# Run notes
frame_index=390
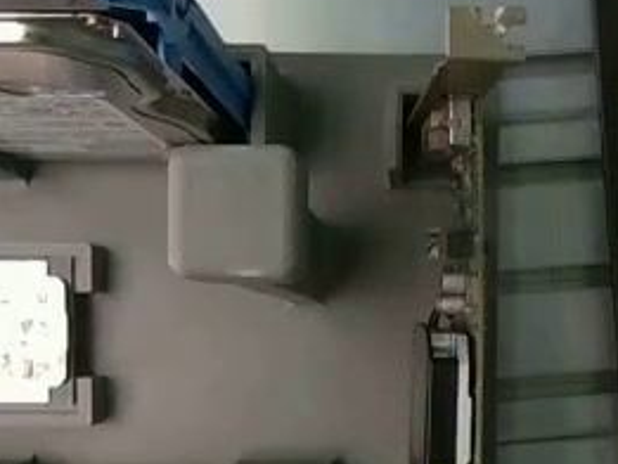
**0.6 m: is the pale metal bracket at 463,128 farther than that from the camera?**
no

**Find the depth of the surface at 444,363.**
roughly 0.263 m

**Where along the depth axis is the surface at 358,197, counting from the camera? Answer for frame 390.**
roughly 0.346 m

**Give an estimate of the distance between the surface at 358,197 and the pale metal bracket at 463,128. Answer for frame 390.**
roughly 0.086 m

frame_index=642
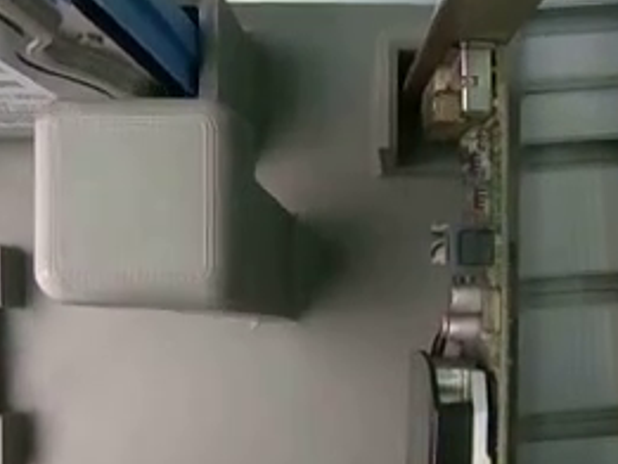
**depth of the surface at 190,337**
roughly 0.276 m

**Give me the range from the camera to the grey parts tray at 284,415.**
roughly 0.270 m

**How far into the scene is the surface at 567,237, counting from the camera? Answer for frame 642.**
roughly 0.270 m

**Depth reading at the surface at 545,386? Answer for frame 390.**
roughly 0.336 m

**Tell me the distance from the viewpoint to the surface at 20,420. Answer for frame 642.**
roughly 0.280 m

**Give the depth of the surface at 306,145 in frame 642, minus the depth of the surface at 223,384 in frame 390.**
-0.069 m

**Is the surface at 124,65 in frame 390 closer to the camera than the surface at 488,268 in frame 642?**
no

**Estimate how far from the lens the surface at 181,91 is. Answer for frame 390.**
roughly 0.266 m

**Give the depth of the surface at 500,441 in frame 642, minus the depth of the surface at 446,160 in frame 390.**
-0.119 m

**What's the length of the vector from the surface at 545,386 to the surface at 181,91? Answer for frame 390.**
roughly 0.169 m

